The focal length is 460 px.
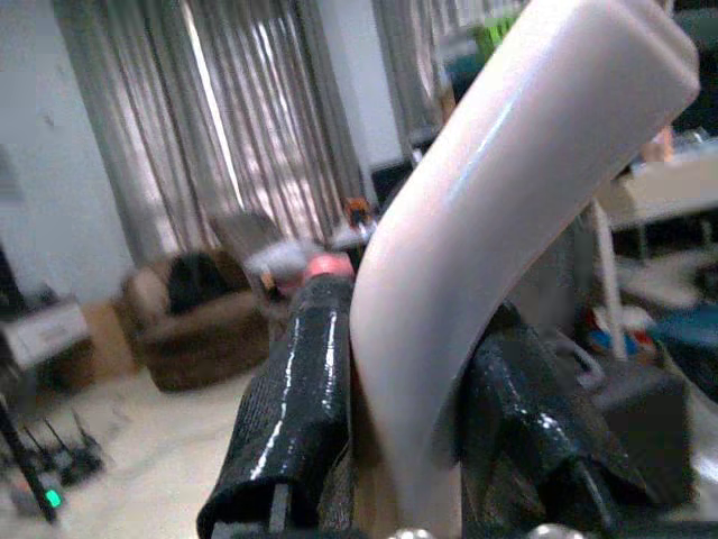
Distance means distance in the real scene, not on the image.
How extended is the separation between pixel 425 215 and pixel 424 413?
0.098 feet

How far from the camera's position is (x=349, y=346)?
70 millimetres

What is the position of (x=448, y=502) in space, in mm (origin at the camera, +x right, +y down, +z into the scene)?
(15, 40, 77)

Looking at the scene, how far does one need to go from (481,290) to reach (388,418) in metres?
0.024

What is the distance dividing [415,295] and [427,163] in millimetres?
20

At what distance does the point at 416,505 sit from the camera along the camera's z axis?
7.5 cm

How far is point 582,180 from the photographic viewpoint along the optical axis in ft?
0.206

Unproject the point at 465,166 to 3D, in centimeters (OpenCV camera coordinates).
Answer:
(1.5, -1.4, 6.3)

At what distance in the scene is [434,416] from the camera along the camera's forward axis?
6.9 cm

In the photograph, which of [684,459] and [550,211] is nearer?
[550,211]

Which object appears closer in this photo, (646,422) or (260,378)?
(260,378)

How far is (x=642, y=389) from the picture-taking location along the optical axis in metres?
0.842

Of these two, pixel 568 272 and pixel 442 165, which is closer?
pixel 442 165

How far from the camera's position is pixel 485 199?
62mm

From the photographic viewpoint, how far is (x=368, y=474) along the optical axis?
0.074 m

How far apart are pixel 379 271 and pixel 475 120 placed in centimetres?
2.5

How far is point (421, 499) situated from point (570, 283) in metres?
0.913

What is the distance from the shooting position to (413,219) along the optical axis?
6.6 cm

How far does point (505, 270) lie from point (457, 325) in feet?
0.034

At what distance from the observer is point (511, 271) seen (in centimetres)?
6.5

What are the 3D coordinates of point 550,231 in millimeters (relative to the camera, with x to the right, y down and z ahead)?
(28, -5, 65)
